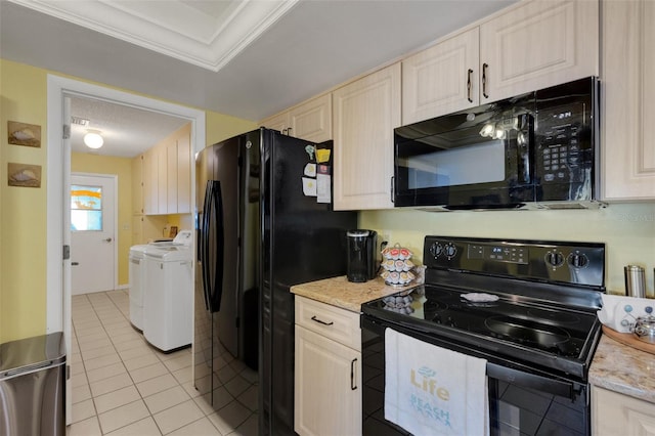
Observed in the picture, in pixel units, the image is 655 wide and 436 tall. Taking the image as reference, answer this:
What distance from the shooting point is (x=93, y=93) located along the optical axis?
73.9 inches

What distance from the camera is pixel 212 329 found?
1.90 metres

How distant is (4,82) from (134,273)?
88.2 inches

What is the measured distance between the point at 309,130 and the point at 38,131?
1595mm

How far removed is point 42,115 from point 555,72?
8.46 feet

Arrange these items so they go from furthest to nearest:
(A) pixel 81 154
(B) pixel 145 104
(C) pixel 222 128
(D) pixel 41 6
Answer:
1. (A) pixel 81 154
2. (C) pixel 222 128
3. (B) pixel 145 104
4. (D) pixel 41 6

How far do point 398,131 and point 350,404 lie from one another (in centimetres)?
131

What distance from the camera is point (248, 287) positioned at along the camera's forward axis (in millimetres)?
1616

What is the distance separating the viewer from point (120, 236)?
530 cm

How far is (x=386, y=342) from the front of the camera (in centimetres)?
118

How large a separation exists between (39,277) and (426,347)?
7.09ft

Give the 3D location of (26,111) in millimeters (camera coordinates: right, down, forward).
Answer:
(-1729, -613, 1686)

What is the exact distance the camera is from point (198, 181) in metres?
2.15

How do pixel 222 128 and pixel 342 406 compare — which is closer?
pixel 342 406

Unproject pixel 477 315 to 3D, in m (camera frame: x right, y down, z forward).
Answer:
(0.60, 0.39, 1.17)

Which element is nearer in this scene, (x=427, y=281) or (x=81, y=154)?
(x=427, y=281)

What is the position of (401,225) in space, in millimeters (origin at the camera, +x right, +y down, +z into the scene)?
(475, 49, 1881)

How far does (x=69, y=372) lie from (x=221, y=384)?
1.01 meters

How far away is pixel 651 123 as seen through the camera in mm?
894

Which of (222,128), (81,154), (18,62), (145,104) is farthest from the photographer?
(81,154)

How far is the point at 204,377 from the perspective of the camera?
2.04 meters

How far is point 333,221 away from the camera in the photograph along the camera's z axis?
1896 mm

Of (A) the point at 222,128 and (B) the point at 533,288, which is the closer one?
(B) the point at 533,288
